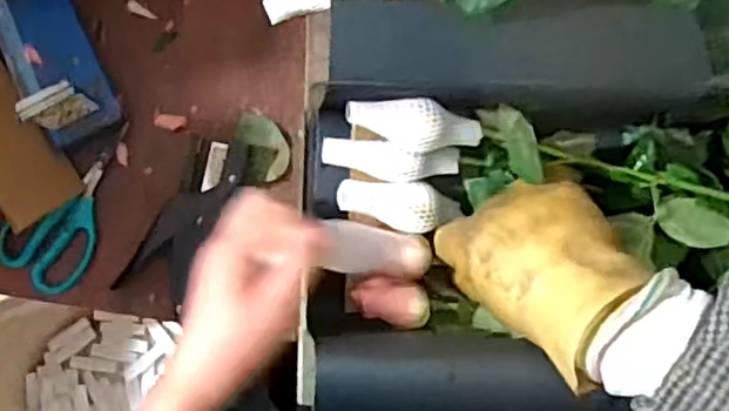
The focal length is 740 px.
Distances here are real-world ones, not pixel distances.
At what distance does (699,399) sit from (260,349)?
0.217 m

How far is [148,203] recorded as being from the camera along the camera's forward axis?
58.4 cm

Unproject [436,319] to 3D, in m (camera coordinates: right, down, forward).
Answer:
(0.043, 0.073, 0.490)

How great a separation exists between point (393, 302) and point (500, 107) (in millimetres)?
143

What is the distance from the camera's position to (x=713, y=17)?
52.1cm

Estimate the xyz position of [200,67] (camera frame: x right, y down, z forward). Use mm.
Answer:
(-138, -115, 599)

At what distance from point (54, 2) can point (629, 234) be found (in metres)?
0.446

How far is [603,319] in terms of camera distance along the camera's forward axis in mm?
394

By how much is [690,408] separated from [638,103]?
19.0 cm

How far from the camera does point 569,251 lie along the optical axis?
0.419 m

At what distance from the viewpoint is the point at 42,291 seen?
57.5 centimetres

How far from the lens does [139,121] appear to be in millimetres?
587

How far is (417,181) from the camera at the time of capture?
48.9 cm

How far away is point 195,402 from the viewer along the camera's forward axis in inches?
15.89

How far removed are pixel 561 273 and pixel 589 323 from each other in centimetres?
3.0

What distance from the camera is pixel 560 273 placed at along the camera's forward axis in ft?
1.345

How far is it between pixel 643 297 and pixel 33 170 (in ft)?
1.393

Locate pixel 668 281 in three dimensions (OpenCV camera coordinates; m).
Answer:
(0.147, 0.037, 0.394)
